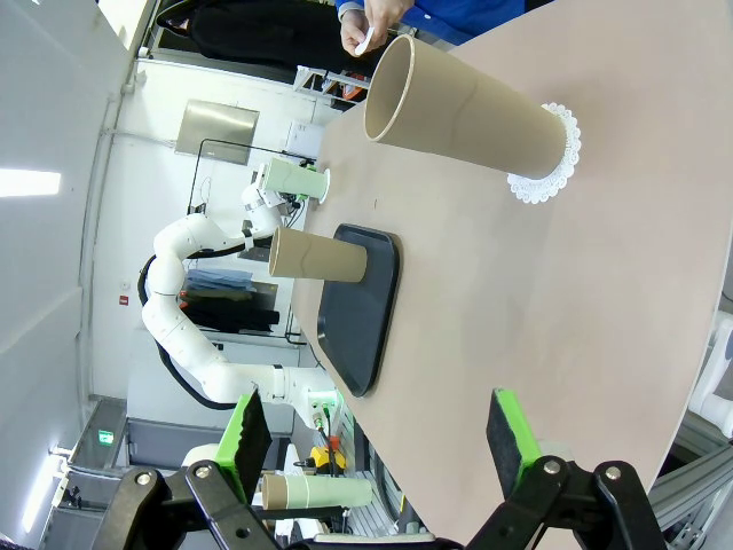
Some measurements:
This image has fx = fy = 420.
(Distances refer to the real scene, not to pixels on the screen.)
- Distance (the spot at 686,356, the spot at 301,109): 4.61m
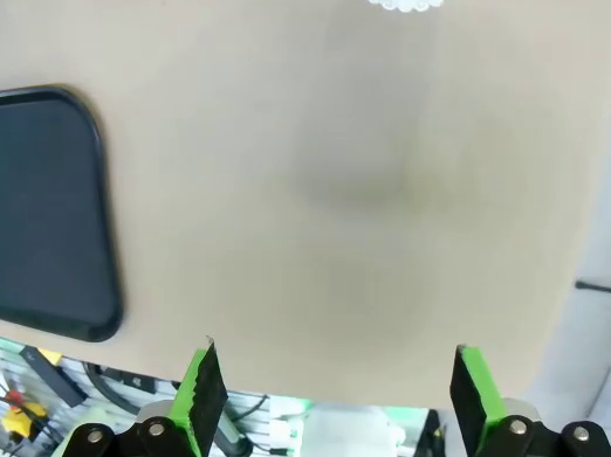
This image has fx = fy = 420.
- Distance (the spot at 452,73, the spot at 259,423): 0.59m
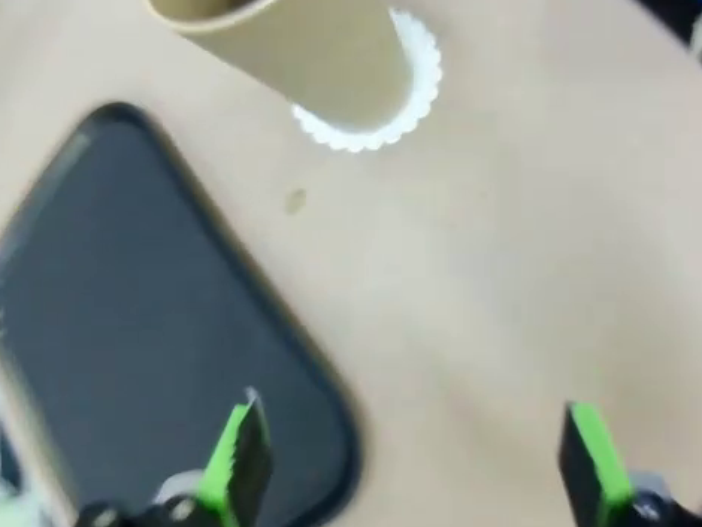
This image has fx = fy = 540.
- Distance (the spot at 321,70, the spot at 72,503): 0.39m
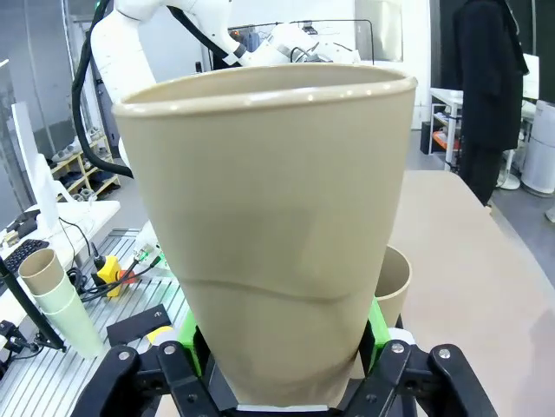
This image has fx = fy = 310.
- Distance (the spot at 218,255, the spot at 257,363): 0.05m
